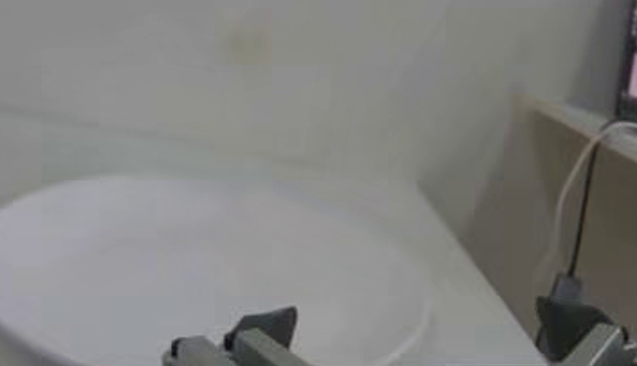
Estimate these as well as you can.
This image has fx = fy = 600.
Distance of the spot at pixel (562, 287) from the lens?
59.1 cm.

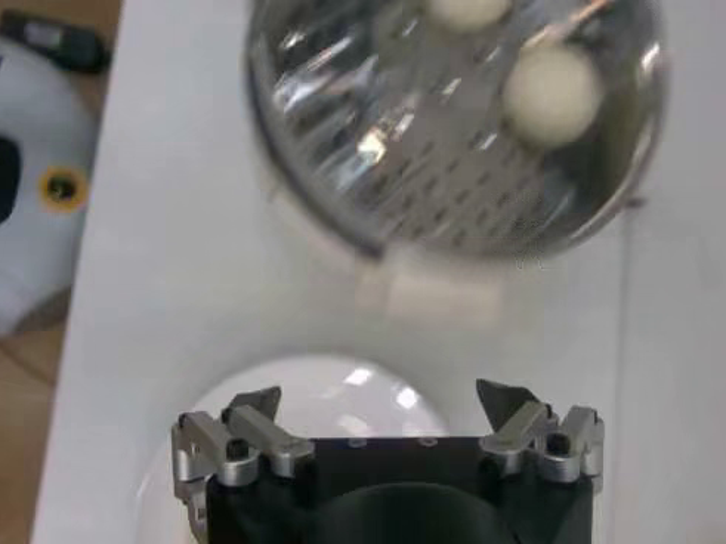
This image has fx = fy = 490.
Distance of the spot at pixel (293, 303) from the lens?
48.9 cm.

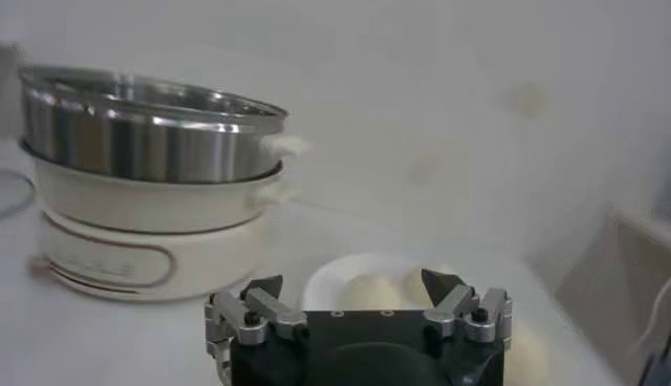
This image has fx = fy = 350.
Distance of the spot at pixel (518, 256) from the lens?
72.4 cm.

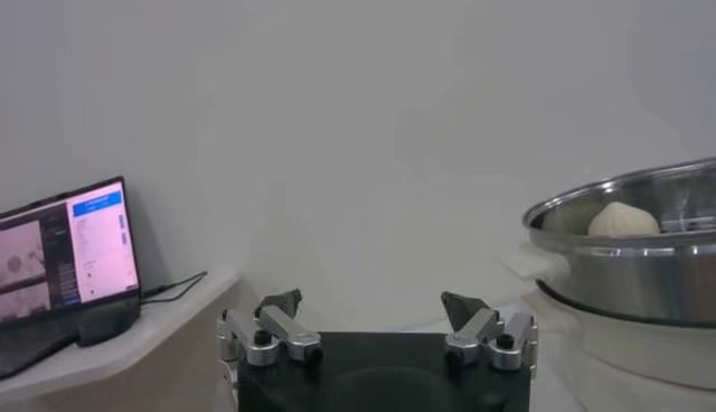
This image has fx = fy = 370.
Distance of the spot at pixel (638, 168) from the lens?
66.2 cm.

